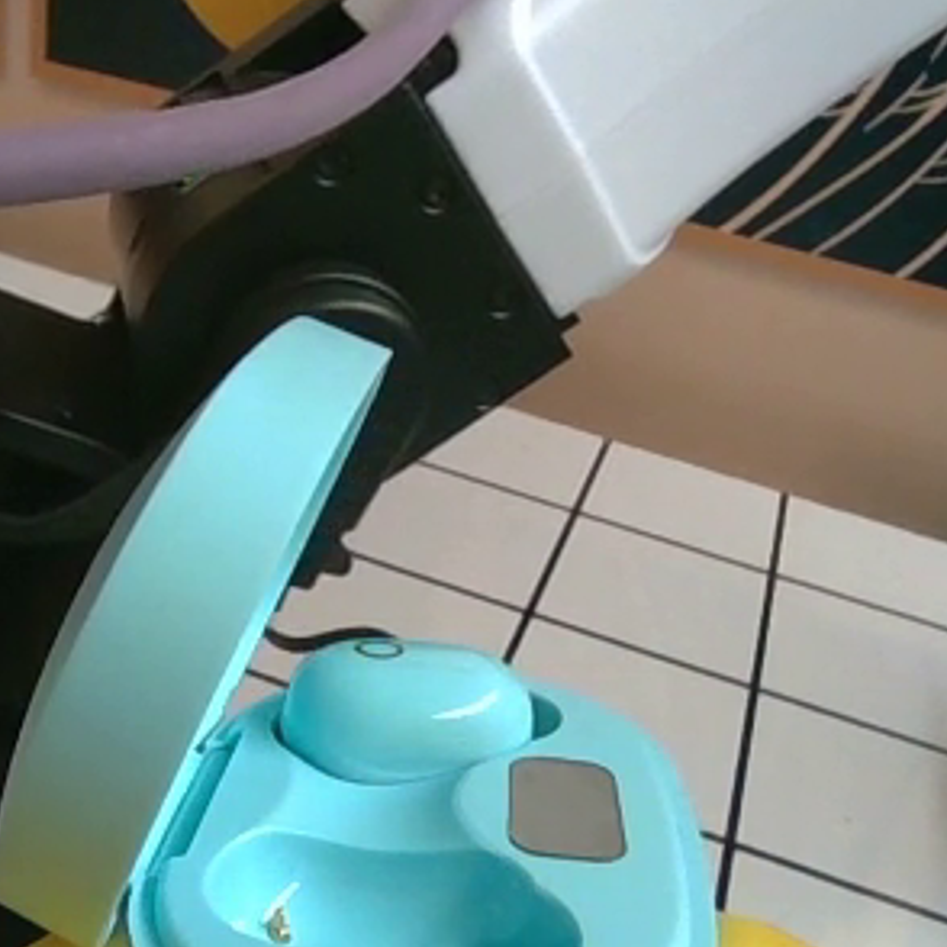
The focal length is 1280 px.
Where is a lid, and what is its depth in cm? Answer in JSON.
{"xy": [194, 565], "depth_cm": 8.6}
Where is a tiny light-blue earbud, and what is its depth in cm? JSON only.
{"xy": [381, 713], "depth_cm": 10.3}
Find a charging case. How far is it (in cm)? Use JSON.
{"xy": [410, 887], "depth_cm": 9.2}
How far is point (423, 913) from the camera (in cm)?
9.1
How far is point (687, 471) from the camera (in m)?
0.70
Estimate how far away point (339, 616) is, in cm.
53.2
